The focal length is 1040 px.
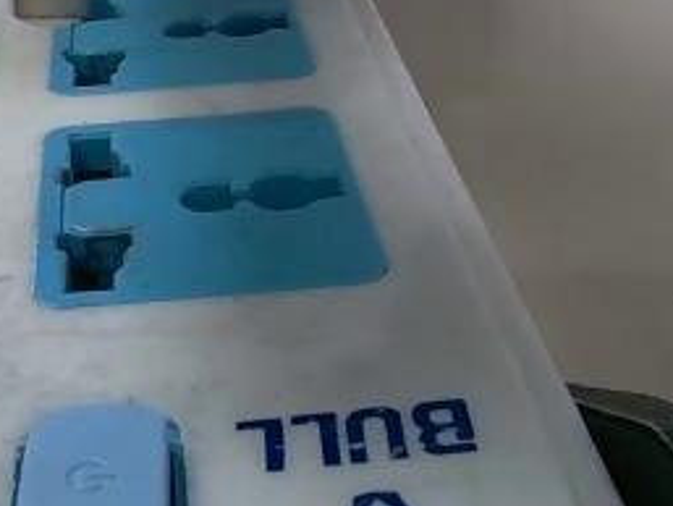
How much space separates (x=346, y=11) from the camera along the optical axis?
5.24 inches

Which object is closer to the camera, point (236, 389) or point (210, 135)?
point (236, 389)

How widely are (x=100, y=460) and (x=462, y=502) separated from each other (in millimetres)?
24

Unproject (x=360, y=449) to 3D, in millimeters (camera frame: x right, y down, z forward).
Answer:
(2, 14, 73)

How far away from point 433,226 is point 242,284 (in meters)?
0.02

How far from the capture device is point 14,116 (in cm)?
11.0

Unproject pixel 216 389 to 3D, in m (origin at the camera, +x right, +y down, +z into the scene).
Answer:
(-0.009, 0.010, 0.077)

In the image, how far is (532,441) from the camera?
0.246 feet

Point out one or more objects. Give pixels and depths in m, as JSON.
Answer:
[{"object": "power strip", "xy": [226, 336], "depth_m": 0.082}]

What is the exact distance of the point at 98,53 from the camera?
123mm

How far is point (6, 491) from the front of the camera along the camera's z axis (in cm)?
6.9

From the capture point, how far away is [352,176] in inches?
4.01

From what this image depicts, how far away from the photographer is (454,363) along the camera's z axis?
0.263 feet

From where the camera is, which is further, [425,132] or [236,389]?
[425,132]

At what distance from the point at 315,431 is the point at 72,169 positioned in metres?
0.04

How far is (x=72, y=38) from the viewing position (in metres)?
0.13
